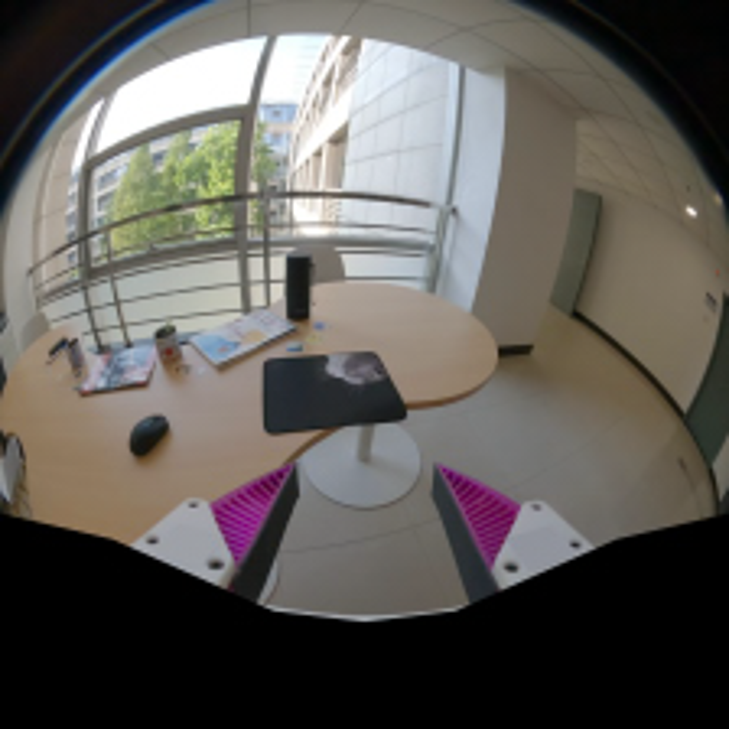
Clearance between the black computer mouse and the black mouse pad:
21.1 centimetres
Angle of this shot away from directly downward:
55 deg
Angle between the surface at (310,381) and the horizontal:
1 deg
